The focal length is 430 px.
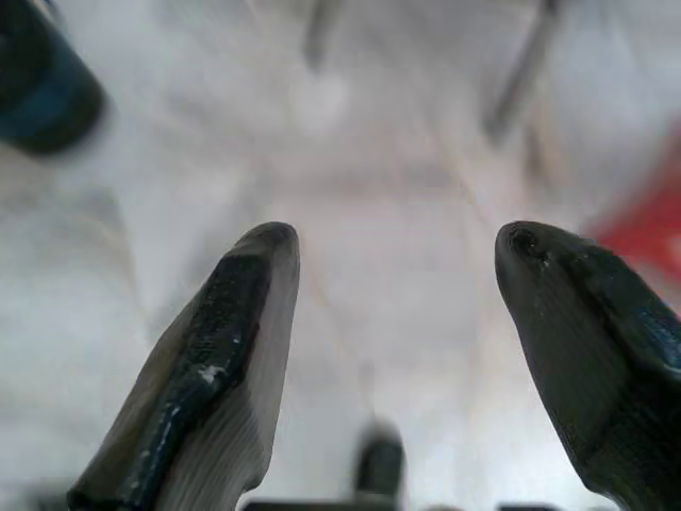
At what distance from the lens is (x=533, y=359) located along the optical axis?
0.086 meters

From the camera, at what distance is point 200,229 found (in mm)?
831

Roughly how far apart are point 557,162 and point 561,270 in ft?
2.841

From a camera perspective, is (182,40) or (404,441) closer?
(404,441)

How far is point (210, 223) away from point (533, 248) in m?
0.806

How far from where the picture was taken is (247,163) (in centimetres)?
85.9

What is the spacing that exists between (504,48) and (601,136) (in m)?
0.261

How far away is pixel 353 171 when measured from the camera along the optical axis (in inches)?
32.90

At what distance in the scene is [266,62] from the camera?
3.031 feet

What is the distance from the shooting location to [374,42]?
906 millimetres

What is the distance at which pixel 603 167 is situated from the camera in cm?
82.3

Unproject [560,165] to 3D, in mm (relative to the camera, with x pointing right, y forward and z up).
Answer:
(431, 824, 160)

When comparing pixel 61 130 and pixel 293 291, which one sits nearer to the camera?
pixel 293 291

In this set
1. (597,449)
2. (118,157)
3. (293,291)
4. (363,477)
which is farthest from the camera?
(118,157)

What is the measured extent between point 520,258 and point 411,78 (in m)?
0.869

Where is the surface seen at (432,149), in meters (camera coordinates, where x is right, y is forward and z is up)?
(0.183, 0.832, 0.192)

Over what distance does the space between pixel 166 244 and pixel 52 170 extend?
1.125ft

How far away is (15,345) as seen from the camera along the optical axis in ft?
2.736

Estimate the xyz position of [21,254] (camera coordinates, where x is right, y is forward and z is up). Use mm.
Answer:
(-654, 878, -15)

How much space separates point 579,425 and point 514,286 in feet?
0.097

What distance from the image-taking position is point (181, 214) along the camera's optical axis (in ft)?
2.773

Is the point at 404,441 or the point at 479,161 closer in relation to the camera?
the point at 404,441

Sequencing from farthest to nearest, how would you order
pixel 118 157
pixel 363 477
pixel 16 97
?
pixel 118 157 → pixel 16 97 → pixel 363 477
